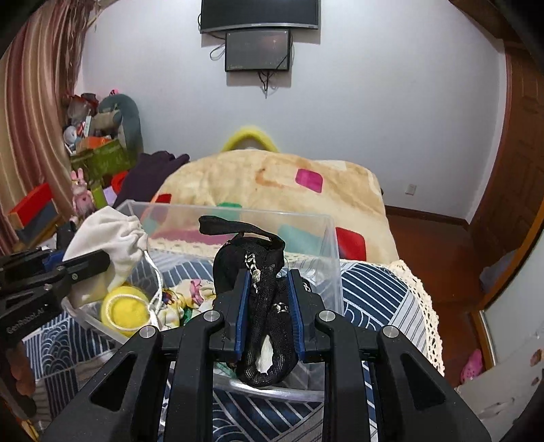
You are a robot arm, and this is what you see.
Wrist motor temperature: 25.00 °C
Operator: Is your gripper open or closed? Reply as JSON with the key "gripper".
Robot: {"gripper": "closed"}
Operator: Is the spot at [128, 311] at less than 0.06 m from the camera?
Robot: no
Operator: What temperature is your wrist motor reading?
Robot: 25.00 °C
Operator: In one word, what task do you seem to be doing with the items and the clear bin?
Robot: Tidying
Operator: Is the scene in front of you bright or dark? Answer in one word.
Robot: Bright
